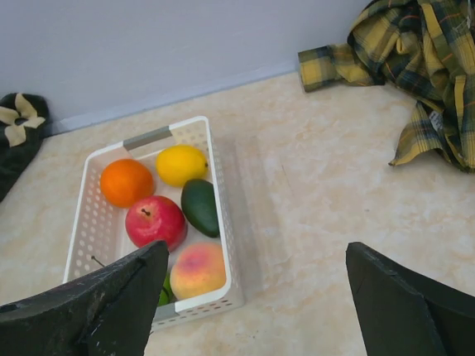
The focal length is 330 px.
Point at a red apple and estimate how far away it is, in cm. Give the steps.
Position in the image: (155, 218)
Opposite edges: (126, 218), (186, 226)
Apparent size = √((186 − 126)² + (226 − 218)²) = 61 px
True size ≈ 8.1 cm
Depth = focal length × true size ÷ apparent size = 330 × 8.1 ÷ 61 = 43.8 cm
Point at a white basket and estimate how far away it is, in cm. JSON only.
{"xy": [100, 236], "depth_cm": 47.8}
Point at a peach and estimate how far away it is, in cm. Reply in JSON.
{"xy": [197, 272], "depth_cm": 37.0}
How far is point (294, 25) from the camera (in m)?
0.60
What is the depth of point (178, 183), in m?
0.51
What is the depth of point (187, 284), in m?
0.37
